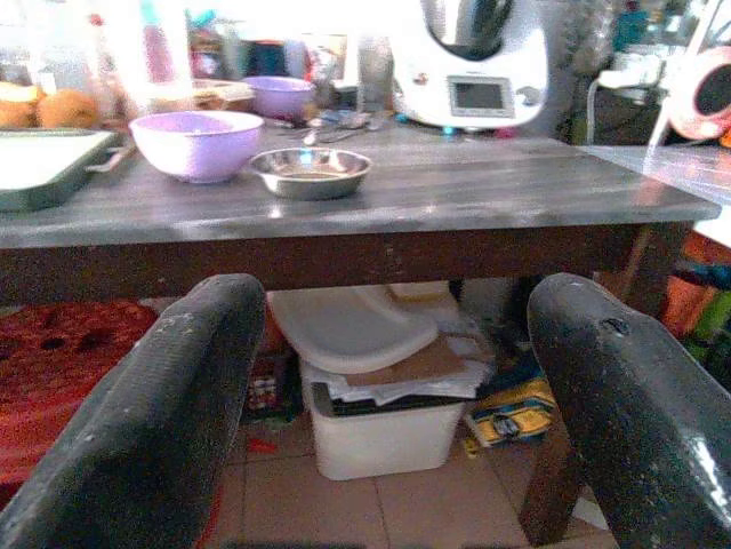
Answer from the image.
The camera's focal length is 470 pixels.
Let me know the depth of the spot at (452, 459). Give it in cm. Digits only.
108.2

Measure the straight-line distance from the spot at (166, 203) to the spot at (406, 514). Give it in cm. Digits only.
80.1

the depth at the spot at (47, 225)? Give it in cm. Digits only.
40.8

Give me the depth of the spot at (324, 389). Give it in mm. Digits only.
916

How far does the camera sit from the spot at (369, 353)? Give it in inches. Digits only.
35.8

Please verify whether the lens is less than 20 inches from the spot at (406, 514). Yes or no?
no

